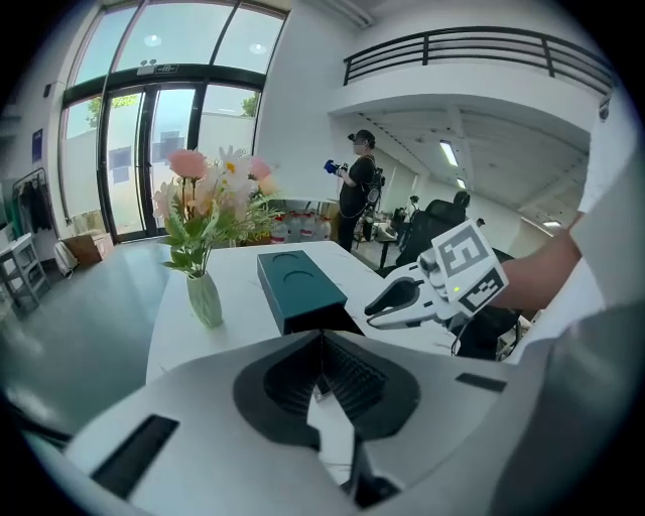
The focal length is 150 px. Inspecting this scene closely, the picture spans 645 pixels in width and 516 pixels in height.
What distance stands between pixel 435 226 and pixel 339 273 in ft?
3.602

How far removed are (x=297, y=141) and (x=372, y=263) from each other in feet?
8.695

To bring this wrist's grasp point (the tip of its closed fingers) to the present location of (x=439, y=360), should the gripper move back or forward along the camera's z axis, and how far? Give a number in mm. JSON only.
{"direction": "back", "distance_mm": 59}

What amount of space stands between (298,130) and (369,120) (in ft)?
5.684

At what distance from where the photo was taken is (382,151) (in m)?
3.371

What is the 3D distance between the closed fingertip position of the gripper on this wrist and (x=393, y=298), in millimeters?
172

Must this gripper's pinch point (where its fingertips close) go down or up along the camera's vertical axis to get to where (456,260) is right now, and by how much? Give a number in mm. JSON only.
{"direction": "up", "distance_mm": 49}

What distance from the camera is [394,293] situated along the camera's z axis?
234mm

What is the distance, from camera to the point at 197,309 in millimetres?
228

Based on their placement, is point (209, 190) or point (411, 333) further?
point (411, 333)

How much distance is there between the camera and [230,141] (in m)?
1.895

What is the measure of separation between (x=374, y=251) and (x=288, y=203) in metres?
2.252

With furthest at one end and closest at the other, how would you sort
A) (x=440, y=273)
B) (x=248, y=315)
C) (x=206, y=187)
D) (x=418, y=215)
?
1. (x=418, y=215)
2. (x=248, y=315)
3. (x=440, y=273)
4. (x=206, y=187)

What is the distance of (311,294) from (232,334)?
189mm

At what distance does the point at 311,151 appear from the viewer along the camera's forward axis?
2.481 meters

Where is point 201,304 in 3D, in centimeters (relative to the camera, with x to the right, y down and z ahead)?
(-21.9, 8.8, 22.5)

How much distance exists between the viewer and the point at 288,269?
1.290 ft

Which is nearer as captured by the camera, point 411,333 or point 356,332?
point 356,332

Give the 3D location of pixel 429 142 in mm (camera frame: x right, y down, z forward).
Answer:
(2433, -2591, 2541)

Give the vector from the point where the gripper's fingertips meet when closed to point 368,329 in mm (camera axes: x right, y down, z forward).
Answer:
(105, 126, 237)

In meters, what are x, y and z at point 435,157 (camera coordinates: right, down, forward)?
(3.093, -2.705, 3.150)

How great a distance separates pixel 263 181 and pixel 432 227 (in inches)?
54.63

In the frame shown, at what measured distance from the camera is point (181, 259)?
17.4 centimetres

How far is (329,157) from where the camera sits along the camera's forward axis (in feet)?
8.875

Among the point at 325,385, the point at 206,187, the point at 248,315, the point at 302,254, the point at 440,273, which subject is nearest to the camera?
the point at 206,187

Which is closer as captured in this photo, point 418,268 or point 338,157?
point 418,268

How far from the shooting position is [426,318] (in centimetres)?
16.4
